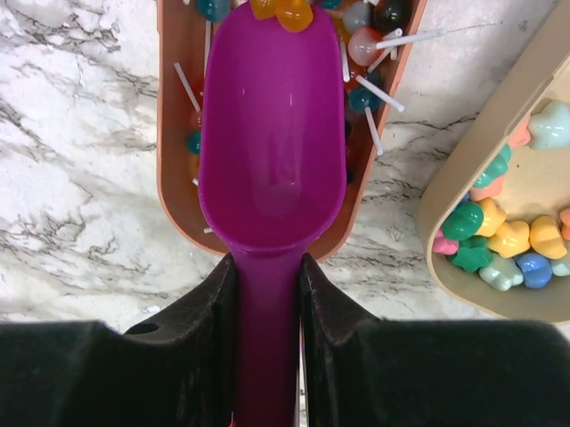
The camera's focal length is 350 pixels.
Prompt: what is the distance from camera to the spot at (17, 318) minus the distance to the spot at (496, 81)
Use cm.
Response: 15.3

Prompt: How far away does the spot at (281, 353) sit from the point where this was shot (cm)?
Response: 12.3

Prompt: Can you tell how far the spot at (277, 254) is from the camera (cm)?
Response: 12.4

Prompt: From the camera, how far is the spot at (351, 202) (cm)?
Response: 17.7

Prompt: At what distance from the camera does the spot at (260, 253) appear (cm)?
Response: 12.3

